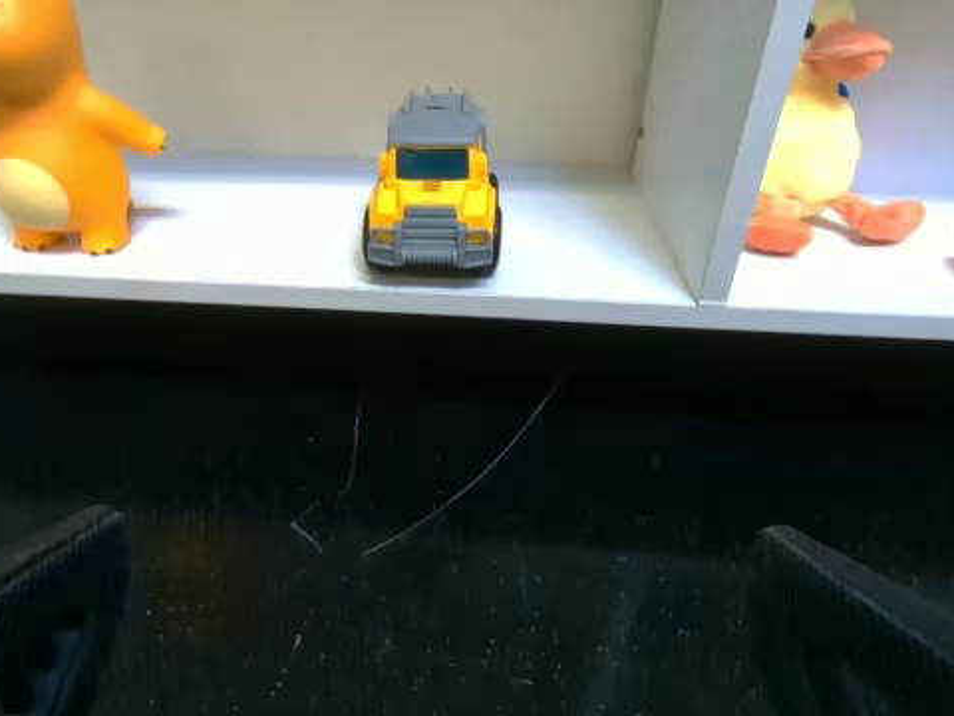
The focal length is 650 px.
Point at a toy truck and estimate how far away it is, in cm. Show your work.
Location: (432, 215)
Edge pixels: (377, 178), (496, 185)
Size in the image = √((496 - 377)² + (185 - 178)²) = 119 px
Physical size ≈ 5.3 cm
Depth = focal length · physical size / size in the image = 650 · 5.3 / 119 = 28.9 cm
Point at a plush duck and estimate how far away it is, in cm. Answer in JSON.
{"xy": [811, 162], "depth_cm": 31.8}
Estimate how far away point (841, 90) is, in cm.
32.6
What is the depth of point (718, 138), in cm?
26.9
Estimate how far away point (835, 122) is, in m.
0.32
